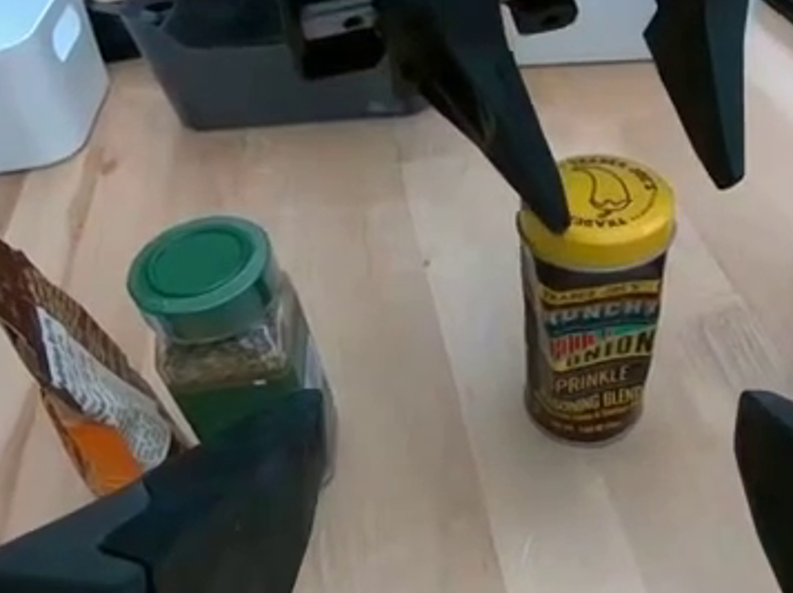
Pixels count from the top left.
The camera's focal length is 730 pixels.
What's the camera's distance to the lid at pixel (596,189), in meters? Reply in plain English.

Depth: 0.231 m.

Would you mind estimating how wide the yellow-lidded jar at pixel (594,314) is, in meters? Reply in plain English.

It measures about 0.044 m.

